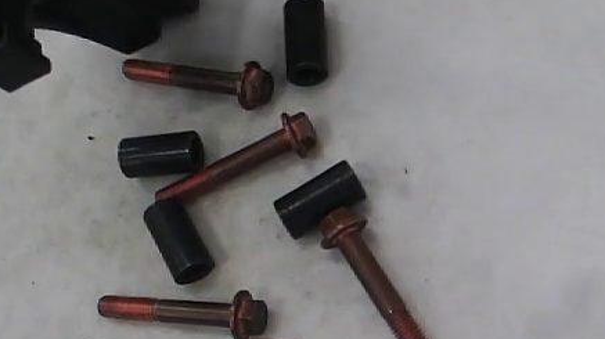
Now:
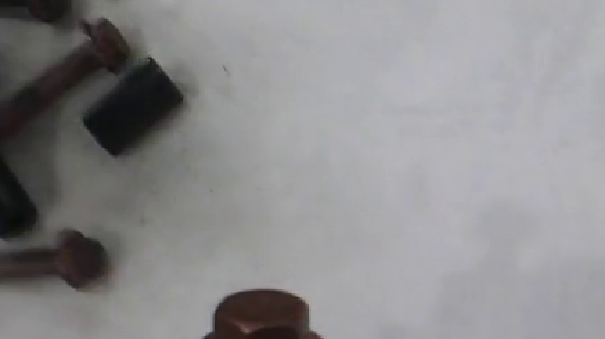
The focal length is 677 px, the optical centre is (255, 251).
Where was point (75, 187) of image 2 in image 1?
[250, 252]
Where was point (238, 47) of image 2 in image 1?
[421, 153]
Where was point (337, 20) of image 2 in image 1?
[519, 143]
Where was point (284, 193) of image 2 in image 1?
[446, 292]
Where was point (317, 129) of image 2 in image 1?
[486, 239]
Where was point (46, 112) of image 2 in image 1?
[234, 182]
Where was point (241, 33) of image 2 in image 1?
[425, 141]
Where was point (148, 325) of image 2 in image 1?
out of view
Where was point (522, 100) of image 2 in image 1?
out of view
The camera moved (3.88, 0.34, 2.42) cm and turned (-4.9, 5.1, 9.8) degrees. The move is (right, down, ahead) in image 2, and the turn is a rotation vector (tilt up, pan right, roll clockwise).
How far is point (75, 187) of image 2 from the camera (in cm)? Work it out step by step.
Same point in image 1: (250, 252)
Lens distortion: small
Without the rotation = (250, 252) rotated by (4.9, -5.1, -9.8) degrees = (185, 200)
Shift in x = 185 - 75 = 110 px
Pixels from centre = 185 - 255 = -70 px
Depth = (focal length × move right - pixels from centre × move ahead) / shift = (677 × 3.88 - (-70) × 2.42) / 110 = (2626.76 - (-169.4)) / 110 = 2796.16 / 110 = 25.4 cm
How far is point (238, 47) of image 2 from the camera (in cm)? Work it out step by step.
Same point in image 1: (421, 153)
Lens distortion: small
Without the rotation = (421, 153) rotated by (4.9, -5.1, -9.8) degrees = (337, 73)
Shift in x = 337 - 238 = 99 px
Pixels from centre = 337 - 255 = 82 px
Depth = (focal length × move right - pixels from centre × move ahead) / shift = (677 × 3.88 - 82 × 2.42) / 99 = (2626.76 - 198.44) / 99 = 2428.32 / 99 = 24.5 cm
